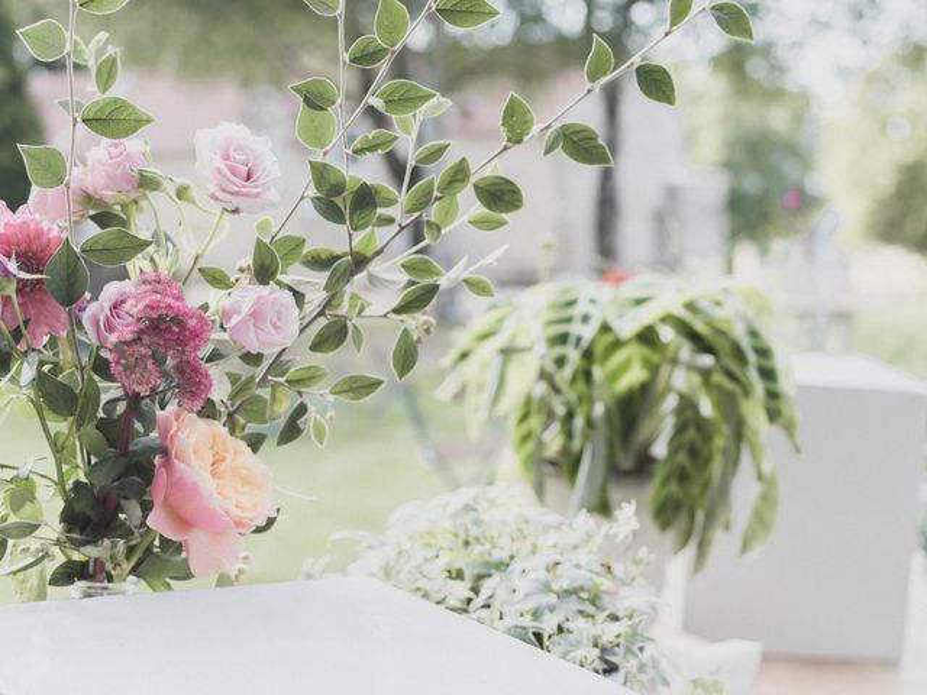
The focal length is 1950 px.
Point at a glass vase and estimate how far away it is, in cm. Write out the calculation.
Location: (105, 588)
Edges: (71, 591), (138, 587)
Span in pixels = √((138 - 71)² + (591 - 587)²) = 67 px
Physical span ≈ 4.3 cm
Distance from the camera = focal length × physical span / span in pixels = 1950 × 4.3 / 67 = 125.1 cm
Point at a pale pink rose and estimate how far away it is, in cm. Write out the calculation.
Location: (207, 491)
Edges: (189, 413), (226, 571)
Span in pixels = √((226 - 189)² + (571 - 413)²) = 162 px
Physical span ≈ 10.2 cm
Distance from the camera = focal length × physical span / span in pixels = 1950 × 10.2 / 162 = 122.8 cm
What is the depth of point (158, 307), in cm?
119.5
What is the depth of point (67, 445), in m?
1.262
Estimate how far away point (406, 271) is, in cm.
134.6
